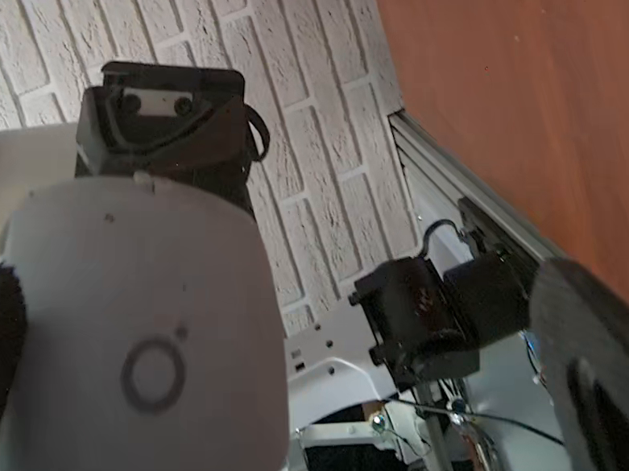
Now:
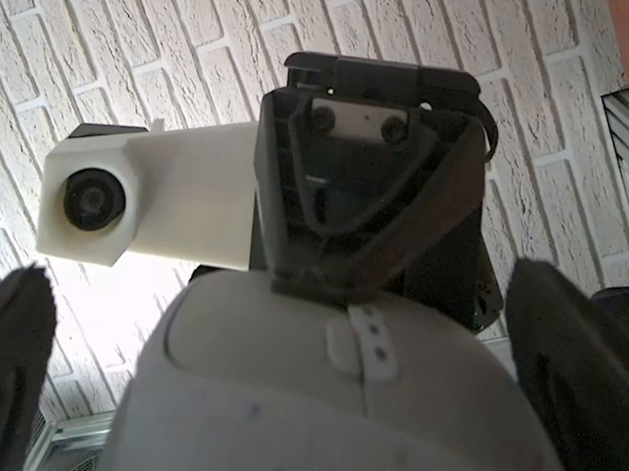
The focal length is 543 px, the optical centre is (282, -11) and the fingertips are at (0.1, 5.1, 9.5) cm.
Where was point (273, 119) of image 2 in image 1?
[93, 103]
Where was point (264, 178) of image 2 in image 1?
[83, 135]
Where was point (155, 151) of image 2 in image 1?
out of view
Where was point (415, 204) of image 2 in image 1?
[192, 137]
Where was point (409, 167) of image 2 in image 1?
[190, 121]
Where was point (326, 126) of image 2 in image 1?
[134, 107]
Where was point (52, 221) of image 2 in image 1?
out of view
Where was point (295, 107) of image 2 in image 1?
[110, 93]
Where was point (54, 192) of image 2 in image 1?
out of view
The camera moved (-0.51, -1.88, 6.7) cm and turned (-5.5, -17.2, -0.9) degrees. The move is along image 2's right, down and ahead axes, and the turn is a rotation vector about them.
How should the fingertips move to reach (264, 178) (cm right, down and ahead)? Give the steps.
Match in image 1: (83, 135)
Lens distortion: small
Corrected for the turn = (83, 135) rotated by (5.5, 17.2, 0.9) degrees = (255, 71)
Parallax in y = 71 - 178 = -107 px
Pixels from centre = 71 - (-11) = 82 px
Depth = (focal length · move down - pixels from centre · move ahead) / parallax = (543 · (-1.88) - 82 · 6.7) / (-107) = (-1020.84 - 549.4) / (-107) = -1570.24 / (-107) = 14.7 cm
Right of the camera ≈ -0.5 cm
Down from the camera ≈ 4.8 cm
From the fingertips = (right, down, depth) - fingertips = (-0.5, 4.8, 14.7) - (0.1, 5.1, 9.5) = (-0.6, -0.3, 5.2) cm
If I closed now, would that point be between the fingertips? no
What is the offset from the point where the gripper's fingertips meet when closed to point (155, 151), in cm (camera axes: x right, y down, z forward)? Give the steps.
Match in image 1: out of view, so can't triangulate
Estimated depth ≈ 21.5 cm
Right of the camera ≈ -5.0 cm
Down from the camera ≈ 6.0 cm
From the fingertips = (right, down, depth) - fingertips = (-5.0, 6.0, 21.5) - (0.1, 5.1, 9.5) = (-5.1, 0.9, 12.0) cm
If I closed now, would that point be between the fingertips? no
